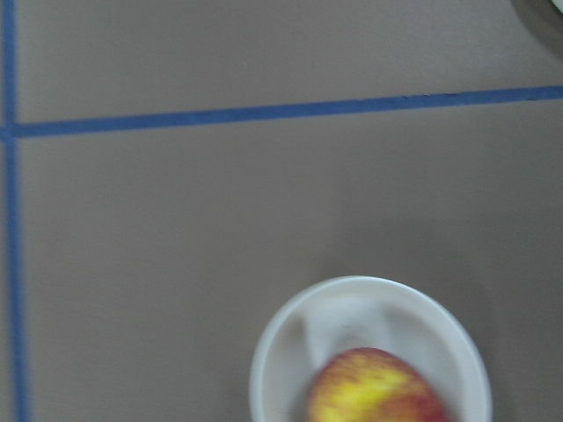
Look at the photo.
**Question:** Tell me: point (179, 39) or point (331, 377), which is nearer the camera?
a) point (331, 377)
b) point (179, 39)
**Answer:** a

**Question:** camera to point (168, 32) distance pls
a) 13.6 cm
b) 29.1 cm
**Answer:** b

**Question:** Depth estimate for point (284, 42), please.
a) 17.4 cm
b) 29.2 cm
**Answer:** b

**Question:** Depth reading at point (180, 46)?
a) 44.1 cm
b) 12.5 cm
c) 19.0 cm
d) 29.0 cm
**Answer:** d

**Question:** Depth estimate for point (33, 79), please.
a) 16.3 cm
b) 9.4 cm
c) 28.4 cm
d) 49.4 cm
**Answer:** c

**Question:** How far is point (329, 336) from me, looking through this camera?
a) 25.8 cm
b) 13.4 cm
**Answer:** a

